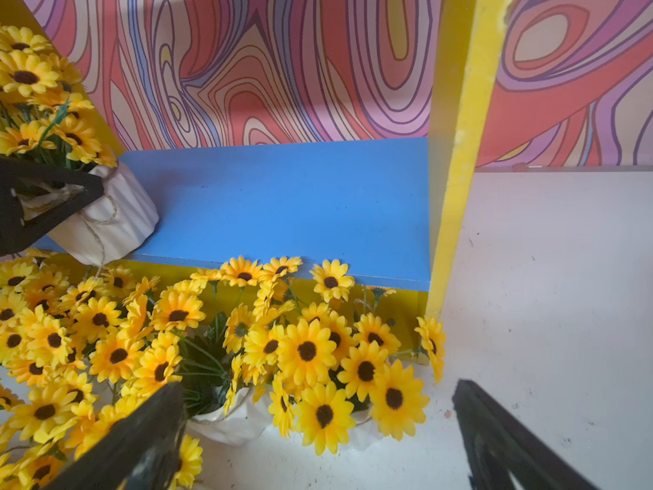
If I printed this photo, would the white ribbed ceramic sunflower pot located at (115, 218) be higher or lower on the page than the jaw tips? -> Higher
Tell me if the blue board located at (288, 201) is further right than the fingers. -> No
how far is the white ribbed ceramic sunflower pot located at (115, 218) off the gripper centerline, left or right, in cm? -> Left: 21 cm
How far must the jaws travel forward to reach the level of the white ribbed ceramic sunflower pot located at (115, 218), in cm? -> Approx. 20 cm
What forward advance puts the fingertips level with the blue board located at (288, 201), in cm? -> Approx. 24 cm
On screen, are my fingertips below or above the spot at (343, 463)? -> Above
